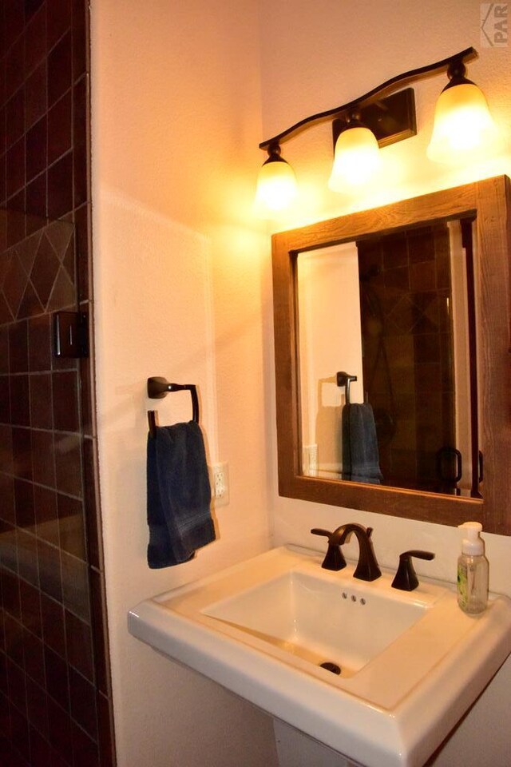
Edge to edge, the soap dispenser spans 6 centimetres.
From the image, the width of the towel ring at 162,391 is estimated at 14 centimetres.
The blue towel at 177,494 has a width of 15 centimetres.
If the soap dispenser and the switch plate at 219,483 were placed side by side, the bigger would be the soap dispenser.
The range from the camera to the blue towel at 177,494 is 137 centimetres.
